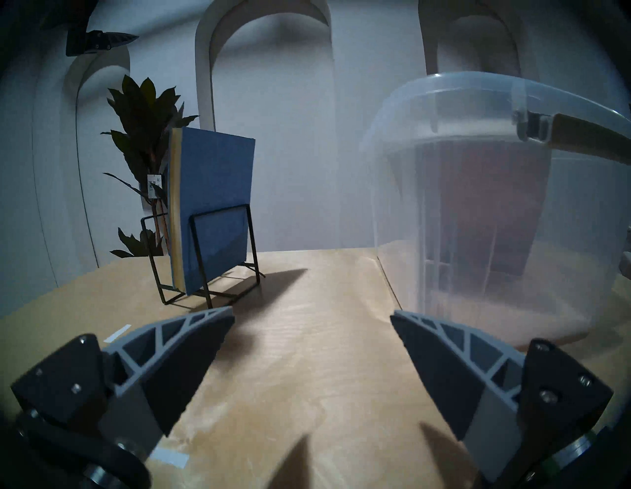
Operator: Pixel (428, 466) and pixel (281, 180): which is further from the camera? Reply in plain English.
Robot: Out of pixel (428, 466) and pixel (281, 180), the one further from the camera is pixel (281, 180).
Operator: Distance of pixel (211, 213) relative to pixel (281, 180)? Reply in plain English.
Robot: Measured in 3D, the distance from pixel (281, 180) to pixel (211, 213) is 50.8 inches.
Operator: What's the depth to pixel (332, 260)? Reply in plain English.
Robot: In this image, the depth of pixel (332, 260) is roughly 19.7 inches.
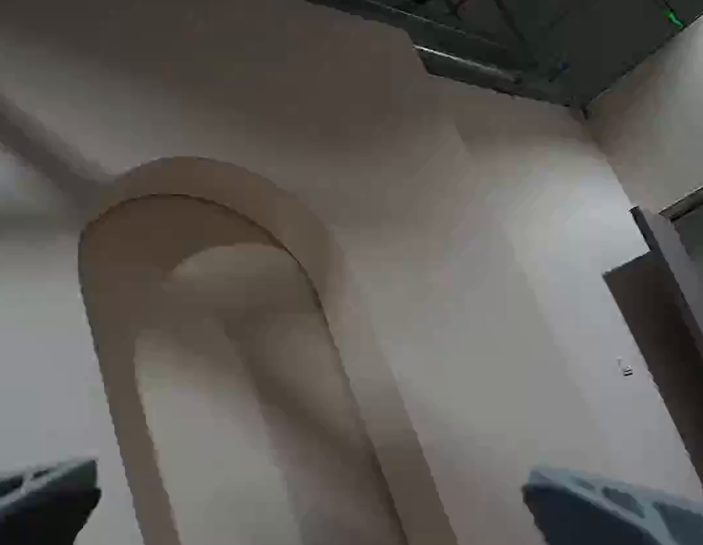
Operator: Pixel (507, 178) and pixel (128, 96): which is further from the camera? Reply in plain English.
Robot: Out of pixel (507, 178) and pixel (128, 96), the one further from the camera is pixel (507, 178).
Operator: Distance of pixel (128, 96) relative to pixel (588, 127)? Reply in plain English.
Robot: Measured in 3D, the distance from pixel (588, 127) to pixel (128, 96) is 129.7 inches.
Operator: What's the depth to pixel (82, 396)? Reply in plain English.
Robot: In this image, the depth of pixel (82, 396) is roughly 47.7 inches.
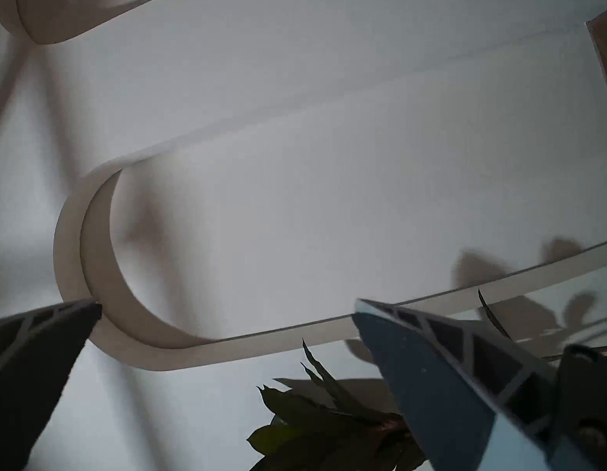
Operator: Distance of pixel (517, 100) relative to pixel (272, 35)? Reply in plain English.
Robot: Measured in 3D, the distance from pixel (272, 35) to pixel (517, 100) is 34.8 inches.
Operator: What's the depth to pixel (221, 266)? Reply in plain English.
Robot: In this image, the depth of pixel (221, 266) is roughly 57.6 inches.
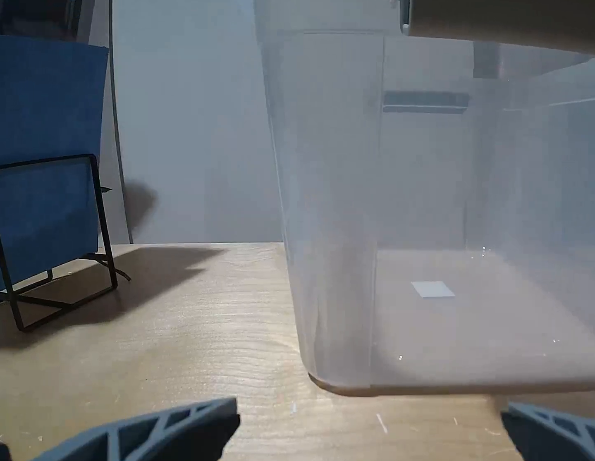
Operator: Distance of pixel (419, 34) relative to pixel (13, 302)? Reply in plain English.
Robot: Measured in 3D, the distance from pixel (13, 302) to pixel (419, 34) is 14.5 inches.
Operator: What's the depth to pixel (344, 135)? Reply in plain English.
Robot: In this image, the depth of pixel (344, 135) is roughly 7.1 inches.
